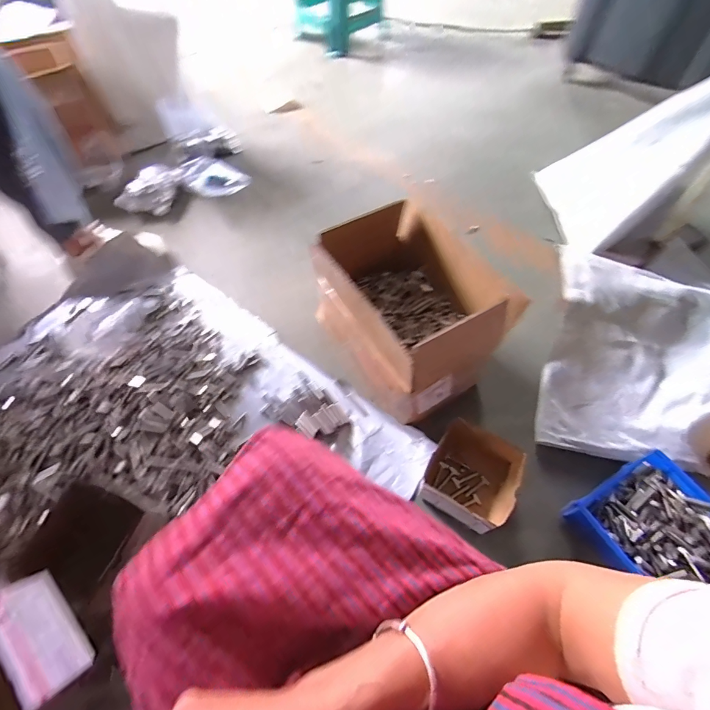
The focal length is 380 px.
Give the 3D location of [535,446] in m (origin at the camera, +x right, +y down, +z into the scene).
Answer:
(0.370, 0.188, 0.776)

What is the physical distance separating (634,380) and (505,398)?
28.0 centimetres

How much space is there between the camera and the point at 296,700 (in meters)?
0.25

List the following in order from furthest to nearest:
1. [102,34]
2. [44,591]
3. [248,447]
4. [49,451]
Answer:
[102,34] → [49,451] → [44,591] → [248,447]

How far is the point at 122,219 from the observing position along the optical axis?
1.13 m

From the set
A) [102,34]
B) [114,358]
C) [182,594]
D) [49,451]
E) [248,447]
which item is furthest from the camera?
[102,34]

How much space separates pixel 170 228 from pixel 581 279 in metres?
1.14

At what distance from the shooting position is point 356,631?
1.055ft

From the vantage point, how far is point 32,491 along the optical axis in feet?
2.16

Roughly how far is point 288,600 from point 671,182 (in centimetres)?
110.4

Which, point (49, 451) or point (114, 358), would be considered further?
point (114, 358)

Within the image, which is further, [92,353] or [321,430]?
[92,353]

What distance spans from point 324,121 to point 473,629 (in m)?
1.62

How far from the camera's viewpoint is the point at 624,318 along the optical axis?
0.86m

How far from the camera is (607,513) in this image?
0.63 metres

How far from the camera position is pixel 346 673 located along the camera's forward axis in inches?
10.39

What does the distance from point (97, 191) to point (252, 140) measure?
0.56 m

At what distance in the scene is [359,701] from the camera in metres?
0.25

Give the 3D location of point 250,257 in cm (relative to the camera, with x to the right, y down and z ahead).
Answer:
(-33.1, -30.8, 119.6)

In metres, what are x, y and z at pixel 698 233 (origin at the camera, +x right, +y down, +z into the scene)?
(0.945, -0.335, 1.039)

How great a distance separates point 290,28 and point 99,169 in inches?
49.07

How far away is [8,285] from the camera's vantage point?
1020 millimetres

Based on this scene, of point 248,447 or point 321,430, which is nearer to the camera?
point 248,447
